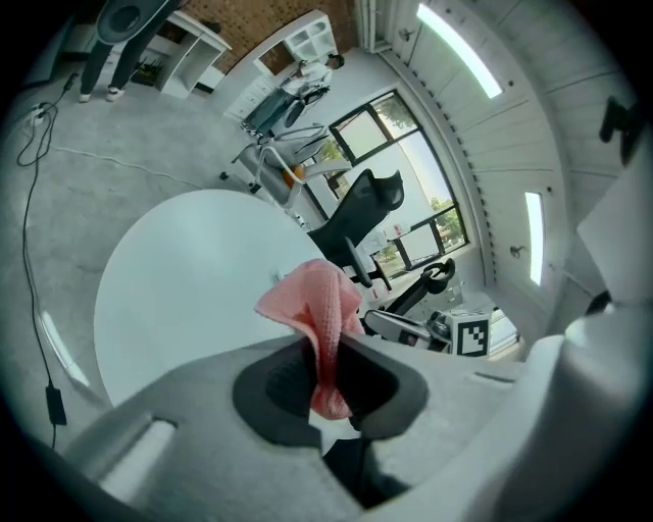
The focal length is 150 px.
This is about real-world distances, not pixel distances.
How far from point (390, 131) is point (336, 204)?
190.3 cm

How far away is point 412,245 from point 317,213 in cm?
218.8

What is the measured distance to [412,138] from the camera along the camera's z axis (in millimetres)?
2354

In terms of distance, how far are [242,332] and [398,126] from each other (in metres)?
3.81

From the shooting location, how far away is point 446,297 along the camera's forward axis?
2769mm

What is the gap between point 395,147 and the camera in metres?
2.51

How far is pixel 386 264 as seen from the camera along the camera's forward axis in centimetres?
349.3

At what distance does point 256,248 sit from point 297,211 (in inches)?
80.02

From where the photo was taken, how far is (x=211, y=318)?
146mm

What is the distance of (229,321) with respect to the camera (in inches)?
6.40

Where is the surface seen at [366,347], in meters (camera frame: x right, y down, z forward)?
(0.022, 0.047, 0.074)

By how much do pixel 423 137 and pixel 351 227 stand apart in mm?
3115

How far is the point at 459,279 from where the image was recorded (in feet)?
8.40

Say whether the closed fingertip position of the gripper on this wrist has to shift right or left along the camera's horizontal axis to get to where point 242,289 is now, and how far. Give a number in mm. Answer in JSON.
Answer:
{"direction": "left", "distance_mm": 125}

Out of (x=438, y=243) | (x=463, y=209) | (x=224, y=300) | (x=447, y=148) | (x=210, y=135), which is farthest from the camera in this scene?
(x=438, y=243)

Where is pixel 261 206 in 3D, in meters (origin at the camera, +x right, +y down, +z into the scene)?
(-0.137, -0.112, 0.307)

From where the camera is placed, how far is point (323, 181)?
2766 millimetres

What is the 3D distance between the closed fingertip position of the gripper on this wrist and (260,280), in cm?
16.7

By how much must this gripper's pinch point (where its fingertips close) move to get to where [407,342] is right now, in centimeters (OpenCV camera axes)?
(10.9, 6.6, 7.9)

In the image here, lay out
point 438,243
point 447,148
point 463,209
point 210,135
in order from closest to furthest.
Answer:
point 210,135 < point 447,148 < point 463,209 < point 438,243

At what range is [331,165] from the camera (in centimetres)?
96.0

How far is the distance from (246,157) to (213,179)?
46.0cm

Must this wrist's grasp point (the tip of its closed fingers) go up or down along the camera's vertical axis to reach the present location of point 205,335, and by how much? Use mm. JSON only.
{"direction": "down", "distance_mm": 31}

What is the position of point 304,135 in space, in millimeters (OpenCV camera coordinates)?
(-133, -786, 820)

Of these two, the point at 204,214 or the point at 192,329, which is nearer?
the point at 192,329

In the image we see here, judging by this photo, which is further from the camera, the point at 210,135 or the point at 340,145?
the point at 340,145

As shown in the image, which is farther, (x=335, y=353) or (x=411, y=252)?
(x=411, y=252)
